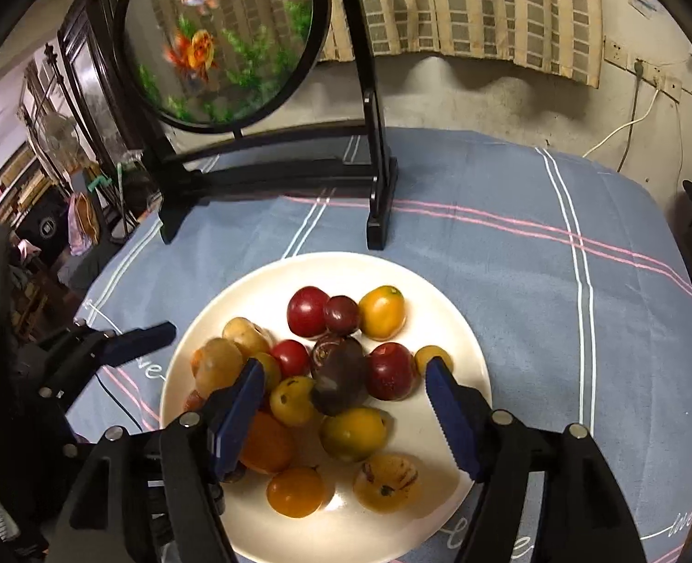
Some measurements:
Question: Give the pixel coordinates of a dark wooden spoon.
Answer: not found

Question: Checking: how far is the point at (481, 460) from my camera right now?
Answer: ~6.1 centimetres

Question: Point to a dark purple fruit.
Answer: (339, 380)

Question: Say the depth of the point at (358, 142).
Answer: ~42.5 centimetres

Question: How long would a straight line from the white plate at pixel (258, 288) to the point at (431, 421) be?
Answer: ~18.6 centimetres

